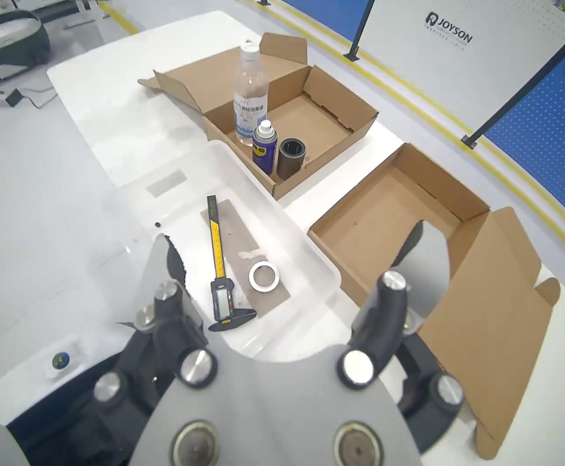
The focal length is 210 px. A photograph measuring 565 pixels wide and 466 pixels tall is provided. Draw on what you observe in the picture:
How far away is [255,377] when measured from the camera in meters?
0.057

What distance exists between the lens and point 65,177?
3.965 ft

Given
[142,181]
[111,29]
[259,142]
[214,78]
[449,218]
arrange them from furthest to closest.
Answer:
[111,29] > [214,78] > [449,218] > [259,142] > [142,181]

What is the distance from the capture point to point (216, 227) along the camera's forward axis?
37.7 centimetres

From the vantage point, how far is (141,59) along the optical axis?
540mm

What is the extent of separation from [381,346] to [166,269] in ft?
0.291

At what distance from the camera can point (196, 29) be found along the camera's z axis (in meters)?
0.620

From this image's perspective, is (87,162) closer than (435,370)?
No

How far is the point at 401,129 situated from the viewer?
1747 mm

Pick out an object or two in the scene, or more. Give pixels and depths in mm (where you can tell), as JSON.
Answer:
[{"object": "silver metal ring", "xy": [265, 276]}, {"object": "brown sheet", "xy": [239, 220], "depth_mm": 395}, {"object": "yellow-and-black digital caliper", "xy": [218, 265], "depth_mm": 351}]

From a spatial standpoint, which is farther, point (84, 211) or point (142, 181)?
point (84, 211)

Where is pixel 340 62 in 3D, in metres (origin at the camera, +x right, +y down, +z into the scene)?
(0.589, -1.728, 2.028)

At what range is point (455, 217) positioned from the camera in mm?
453

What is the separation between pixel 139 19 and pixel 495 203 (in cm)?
375.2

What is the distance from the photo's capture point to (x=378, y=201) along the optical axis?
0.446m

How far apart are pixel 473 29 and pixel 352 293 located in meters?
2.343

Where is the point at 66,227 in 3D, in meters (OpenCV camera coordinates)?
(-1.195, -0.025, 1.097)

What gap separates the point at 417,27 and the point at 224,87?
7.369ft
